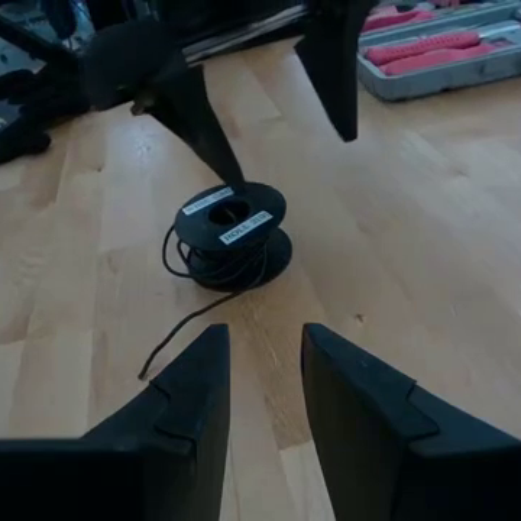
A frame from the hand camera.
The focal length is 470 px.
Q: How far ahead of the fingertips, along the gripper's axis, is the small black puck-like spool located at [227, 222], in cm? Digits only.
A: 17.7
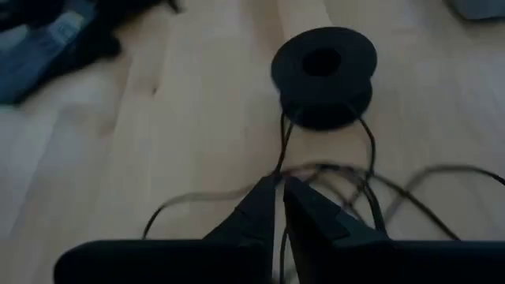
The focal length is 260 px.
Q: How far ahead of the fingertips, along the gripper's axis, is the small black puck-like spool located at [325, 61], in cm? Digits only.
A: 8.6
